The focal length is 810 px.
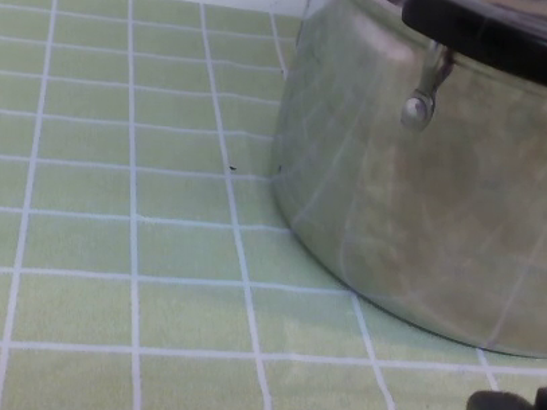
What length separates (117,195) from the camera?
39.0cm

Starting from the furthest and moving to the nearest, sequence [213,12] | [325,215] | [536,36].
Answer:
[213,12], [325,215], [536,36]

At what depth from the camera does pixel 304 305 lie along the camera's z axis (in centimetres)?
35.5

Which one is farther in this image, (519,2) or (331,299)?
(519,2)

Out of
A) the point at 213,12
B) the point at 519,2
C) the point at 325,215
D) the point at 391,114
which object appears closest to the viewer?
the point at 391,114

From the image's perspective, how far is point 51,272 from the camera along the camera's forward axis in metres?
0.338

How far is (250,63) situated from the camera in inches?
20.94

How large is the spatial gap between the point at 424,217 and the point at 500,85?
0.066m

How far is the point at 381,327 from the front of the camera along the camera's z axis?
355 mm

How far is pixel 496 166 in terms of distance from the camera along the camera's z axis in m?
0.293

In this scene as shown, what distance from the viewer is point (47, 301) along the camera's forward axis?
0.323 metres

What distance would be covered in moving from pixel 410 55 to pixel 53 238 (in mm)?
172

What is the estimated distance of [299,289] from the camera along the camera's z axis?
1.190 ft

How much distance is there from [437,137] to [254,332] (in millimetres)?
108

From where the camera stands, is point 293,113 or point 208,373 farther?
point 293,113

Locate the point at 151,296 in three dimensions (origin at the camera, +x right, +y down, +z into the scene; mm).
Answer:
(-52, 39, 339)

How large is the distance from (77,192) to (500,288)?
196mm

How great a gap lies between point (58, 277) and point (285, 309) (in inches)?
3.86

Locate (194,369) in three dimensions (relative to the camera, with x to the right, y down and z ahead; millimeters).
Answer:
(-31, 64, 312)

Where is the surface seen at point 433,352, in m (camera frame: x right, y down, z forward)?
(0.068, 0.063, 0.349)

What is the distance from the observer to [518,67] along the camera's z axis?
22.9 centimetres

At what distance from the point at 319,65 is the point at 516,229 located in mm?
104

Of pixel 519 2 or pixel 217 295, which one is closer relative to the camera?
pixel 217 295
